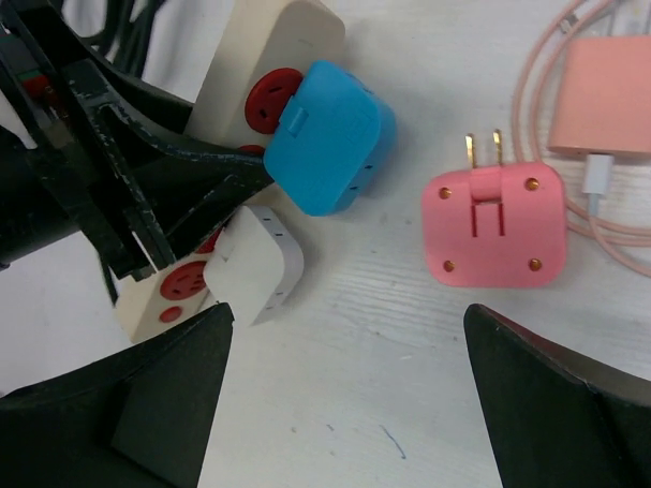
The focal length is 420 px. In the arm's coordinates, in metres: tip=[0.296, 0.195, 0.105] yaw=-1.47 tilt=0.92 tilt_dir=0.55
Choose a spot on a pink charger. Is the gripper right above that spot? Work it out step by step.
Pink charger: at (622, 90)
Where the gripper would land: (435, 285)
Offset right in the picture ≈ 0.084 m
Offset up in the picture ≈ 0.082 m
Picture right, in the arm's axes = (cos(yaw), sin(yaw)) = (cos(-1.47), sin(-1.47)) = (0.101, -0.995)
Picture up, in the arm's axes = (-sin(yaw), cos(yaw)) = (0.995, 0.101)
Move = offset right × picture right + offset up × picture up = 0.084 × (0.101, -0.995) + 0.082 × (0.995, 0.101) = (0.090, -0.075) m
Target = tip + move = (0.296, 0.195) + (0.090, -0.075) = (0.386, 0.120) m
Distance to move = √(0.090² + (-0.075)²) = 0.117 m
Lined up (within 0.02 m)? 0.117 ≥ 0.02, so no
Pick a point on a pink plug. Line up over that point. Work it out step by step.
Pink plug: at (493, 225)
Where the gripper would land: (435, 285)
Offset right in the picture ≈ 0.034 m
Offset up in the picture ≈ 0.032 m
Picture right, in the arm's axes = (cos(yaw), sin(yaw)) = (cos(-1.47), sin(-1.47)) = (0.101, -0.995)
Picture up, in the arm's axes = (-sin(yaw), cos(yaw)) = (0.995, 0.101)
Move = offset right × picture right + offset up × picture up = 0.034 × (0.101, -0.995) + 0.032 × (0.995, 0.101) = (0.035, -0.031) m
Target = tip + move = (0.296, 0.195) + (0.035, -0.031) = (0.331, 0.164) m
Distance to move = √(0.035² + (-0.031)²) = 0.047 m
Lined up to begin with (within 0.02 m)? 0.047 ≥ 0.02, so no
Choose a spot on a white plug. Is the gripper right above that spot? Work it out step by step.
White plug: at (252, 263)
Where the gripper would land: (435, 285)
Offset right in the picture ≈ -0.095 m
Offset up in the picture ≈ 0.011 m
Picture right, in the arm's axes = (cos(yaw), sin(yaw)) = (cos(-1.47), sin(-1.47)) = (0.101, -0.995)
Picture up, in the arm's axes = (-sin(yaw), cos(yaw)) = (0.995, 0.101)
Move = offset right × picture right + offset up × picture up = -0.095 × (0.101, -0.995) + 0.011 × (0.995, 0.101) = (0.001, 0.096) m
Target = tip + move = (0.296, 0.195) + (0.001, 0.096) = (0.297, 0.291) m
Distance to move = √(0.001² + 0.096²) = 0.096 m
Lined up (within 0.02 m)? 0.096 ≥ 0.02, so no
